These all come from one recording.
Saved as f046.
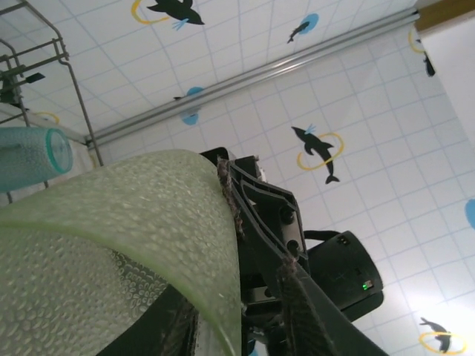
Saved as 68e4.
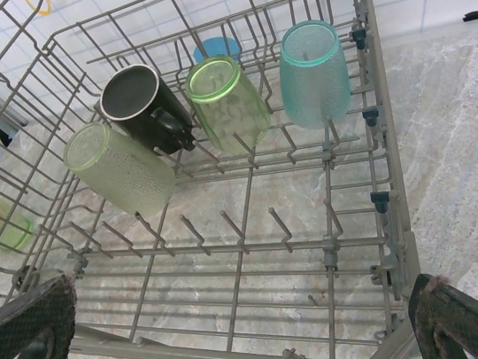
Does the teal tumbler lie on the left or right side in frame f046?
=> left
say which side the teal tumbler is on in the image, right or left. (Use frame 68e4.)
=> right
